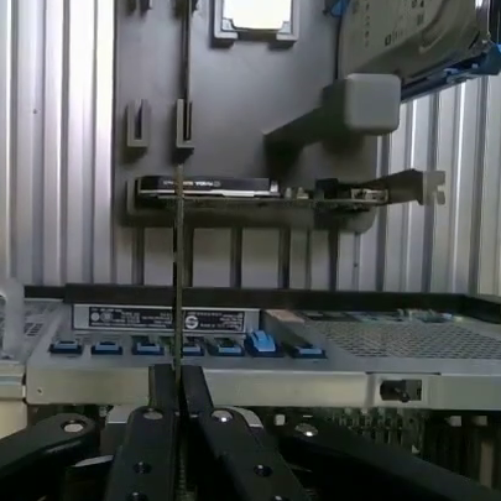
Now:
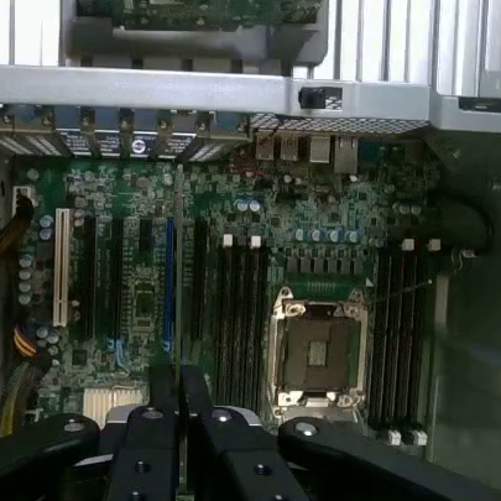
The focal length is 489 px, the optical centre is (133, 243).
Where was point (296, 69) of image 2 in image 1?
[343, 236]
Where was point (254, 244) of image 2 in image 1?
hidden
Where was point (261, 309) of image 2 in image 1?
hidden
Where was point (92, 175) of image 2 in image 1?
hidden
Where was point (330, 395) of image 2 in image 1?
out of view
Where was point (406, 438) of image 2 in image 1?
out of view
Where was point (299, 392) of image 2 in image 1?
out of view
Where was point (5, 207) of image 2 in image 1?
hidden
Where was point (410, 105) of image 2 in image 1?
[486, 395]
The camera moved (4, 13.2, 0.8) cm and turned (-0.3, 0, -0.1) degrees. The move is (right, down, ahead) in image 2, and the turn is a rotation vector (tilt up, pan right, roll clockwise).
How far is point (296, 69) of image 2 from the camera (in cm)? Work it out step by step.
In image 1: (343, 236)
Lens distortion: small
Without the rotation = (343, 236) rotated by (0.3, 0, 0.1) degrees = (343, 234)
Disparity in y = 234 - 69 = 165 px
Pixels from centre = 234 - 243 = -9 px
Depth = (focal length * move down - pixels from centre * move ahead) / disparity = (489 * 13.2 - (-9) * 0.8) / 165 = (6454.8 - (-7.2)) / 165 = 6462 / 165 = 39.2 cm
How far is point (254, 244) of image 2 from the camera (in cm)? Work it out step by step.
In image 1: hidden, so can't triangulate
Depth by eye ≈ 35.3 cm
